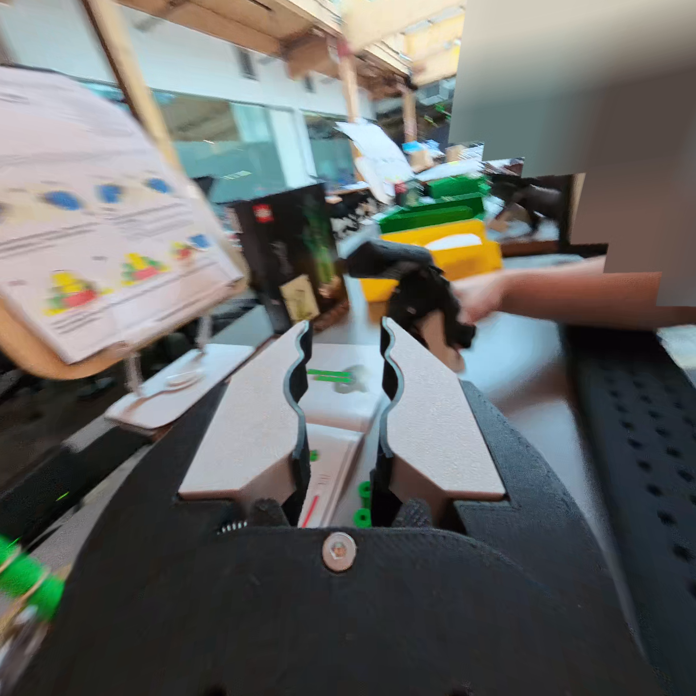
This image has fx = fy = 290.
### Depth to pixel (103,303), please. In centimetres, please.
In camera coordinates, pixel (103,303) has a depth of 37.1 centimetres.

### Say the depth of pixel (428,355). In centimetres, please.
Measured from the camera, pixel (428,355) is 10.6 centimetres away.

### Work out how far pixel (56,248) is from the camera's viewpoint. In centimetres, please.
In this image, the depth of pixel (56,248) is roughly 35.0 centimetres.

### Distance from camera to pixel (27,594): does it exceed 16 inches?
no

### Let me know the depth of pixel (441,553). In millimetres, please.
Pixel (441,553) lies at roughly 50 millimetres from the camera.

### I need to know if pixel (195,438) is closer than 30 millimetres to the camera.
no

